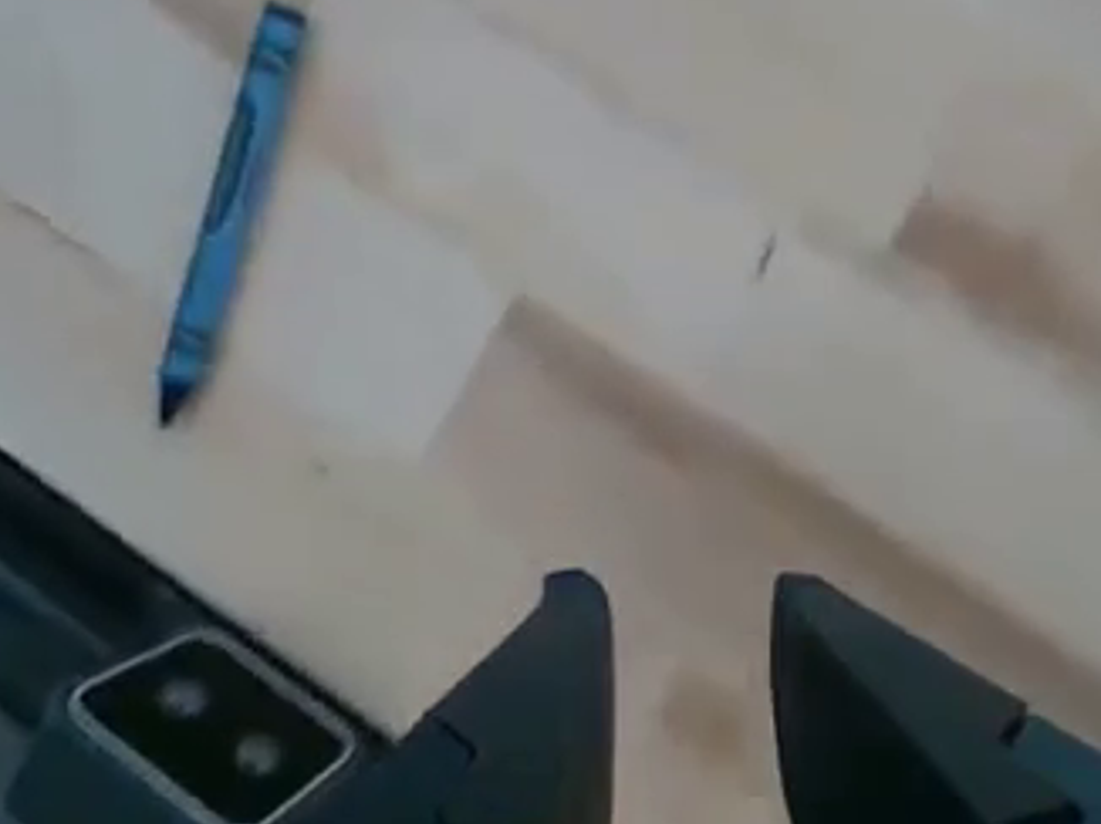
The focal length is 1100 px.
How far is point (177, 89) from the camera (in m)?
0.23
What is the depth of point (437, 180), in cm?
22.3
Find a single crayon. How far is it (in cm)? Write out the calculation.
Pixel: (231, 204)
Edges: (174, 419), (291, 7)
Size in the image = sqrt((291 - 174)^2 + (419 - 7)^2) = 428 px
True size: about 9.1 cm
Depth = focal length * true size / size in the image = 1100 * 9.1 / 428 = 23.4 cm
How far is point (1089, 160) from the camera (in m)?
0.20
